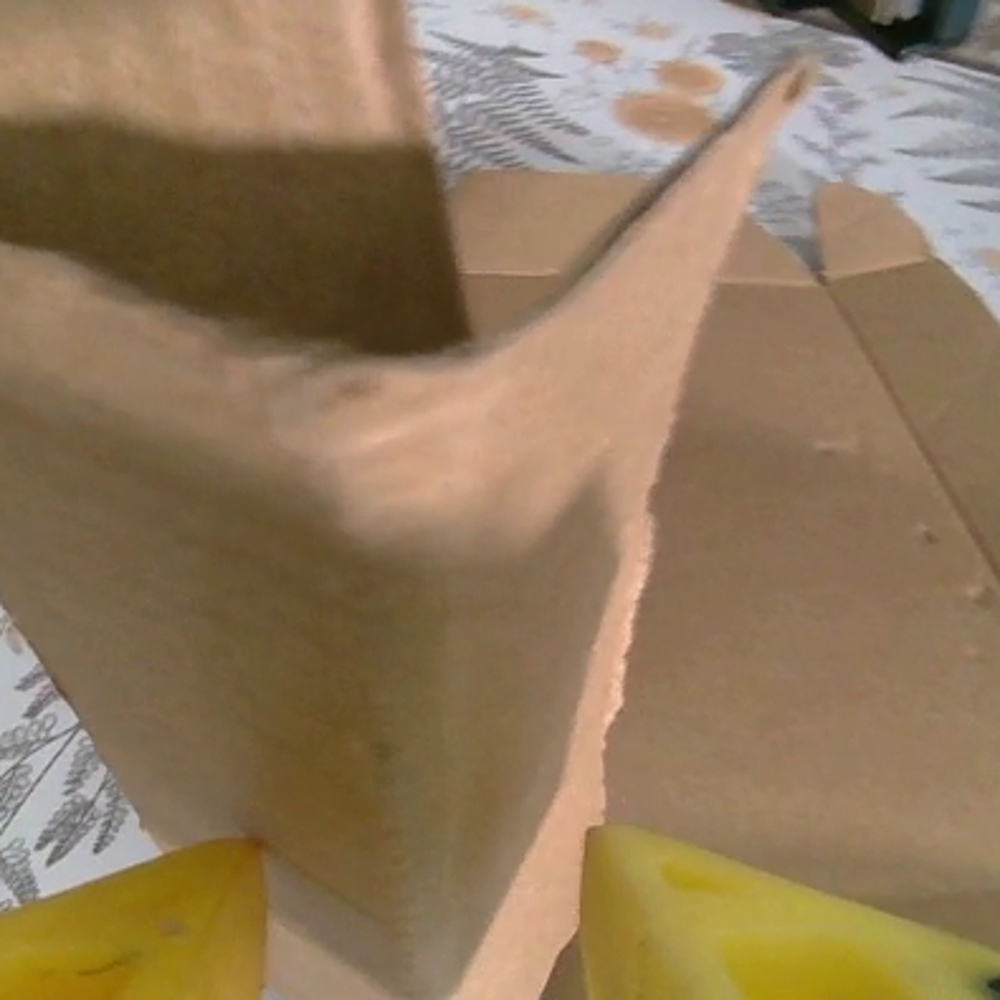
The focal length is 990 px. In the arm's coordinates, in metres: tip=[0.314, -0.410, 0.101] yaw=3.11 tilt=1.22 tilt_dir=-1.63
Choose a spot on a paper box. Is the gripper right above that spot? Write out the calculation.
Paper box: at (224, 396)
Going straight down, the gripper lands at: (419, 909)
Error right in the image ≈ -0.016 m
Error up in the image ≈ 0.000 m
Image right, in the arm's axes = (cos(yaw), sin(yaw)) = (cos(3.11), sin(3.11)) = (-1.000, 0.032)
Image up, in the arm's axes = (-sin(yaw), cos(yaw)) = (-0.032, -1.000)
Move = error right × image right + error up × image up = -0.016 × (-1.000, 0.032) + 0.000 × (-0.032, -1.000) = (0.016, -0.001) m
Target = tip + move = (0.314, -0.410) + (0.016, -0.001) = (0.330, -0.411) m
Length of the move = √(0.016² + (-0.001)²) = 0.016 m
Lined up (within 0.02 m)? 0.016 < 0.02, so yes
